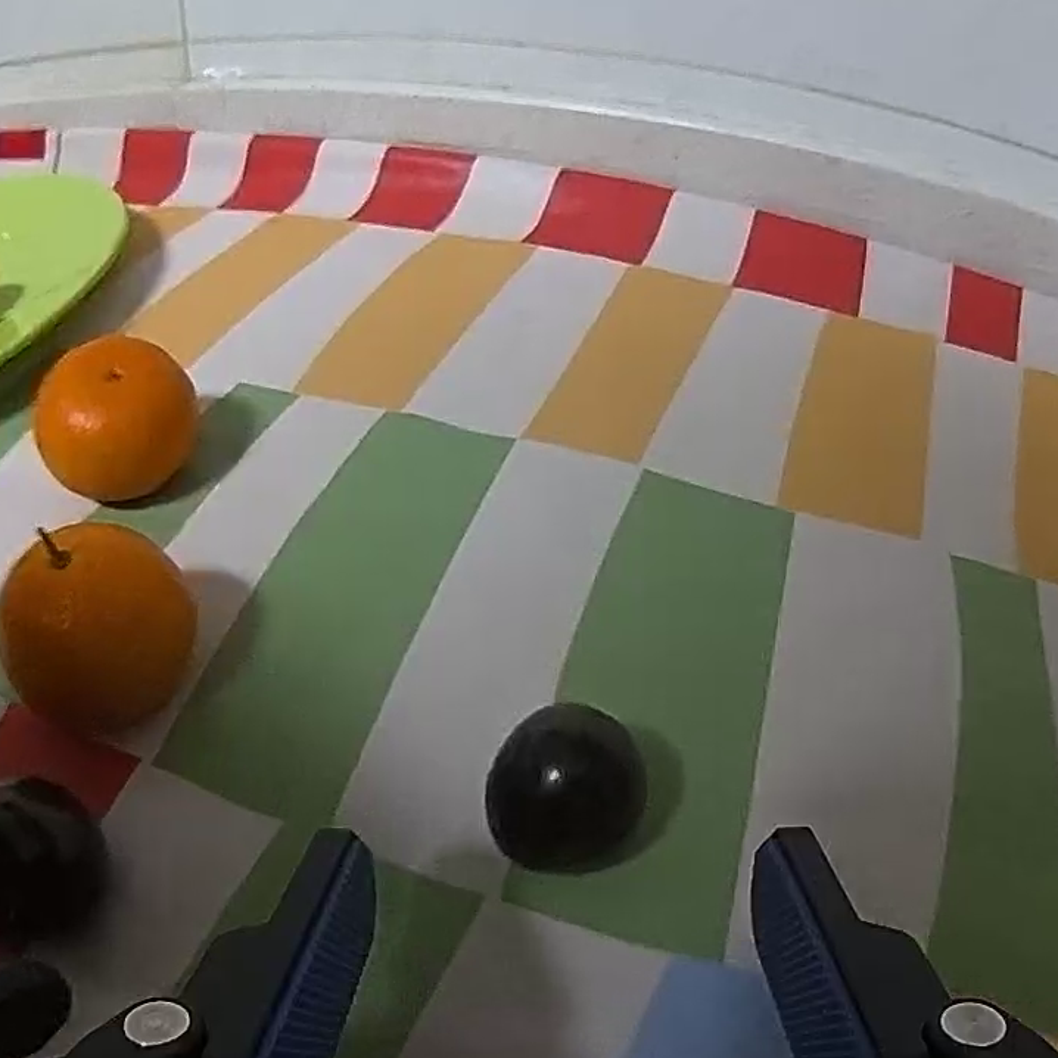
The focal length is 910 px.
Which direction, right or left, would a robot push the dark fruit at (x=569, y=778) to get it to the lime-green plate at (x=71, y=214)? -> Left.
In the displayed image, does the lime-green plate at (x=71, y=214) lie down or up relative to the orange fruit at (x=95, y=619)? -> Up.
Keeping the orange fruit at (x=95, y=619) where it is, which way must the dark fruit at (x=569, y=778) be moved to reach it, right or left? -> Left.
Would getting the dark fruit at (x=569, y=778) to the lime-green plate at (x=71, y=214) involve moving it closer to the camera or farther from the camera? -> Farther.
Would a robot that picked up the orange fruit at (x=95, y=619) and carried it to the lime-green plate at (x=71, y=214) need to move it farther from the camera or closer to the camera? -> Farther.
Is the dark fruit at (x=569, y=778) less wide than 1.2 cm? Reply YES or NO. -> NO.
